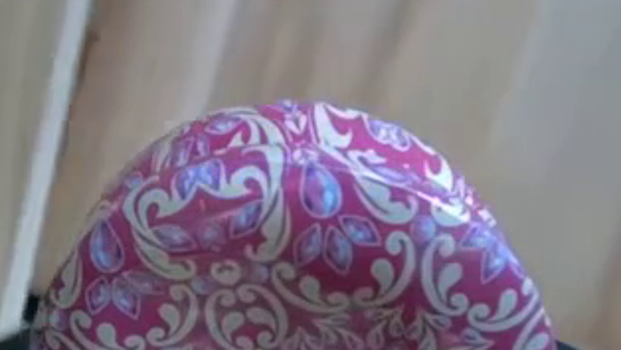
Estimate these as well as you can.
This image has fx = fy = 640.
> Please tell me whether the surface at (135, 30) or the pink holder at (291, 339) is farther from the camera.
the surface at (135, 30)
> delta depth the surface at (552, 131) vs the surface at (321, 263)?
about 13.5 cm
> Which one's further back, the surface at (501, 196) or the surface at (382, 196)?
the surface at (501, 196)
> How much distance separates the camera from the surface at (552, 139)?
about 20.9 cm
> The surface at (503, 256) — depth?
about 7.4 cm
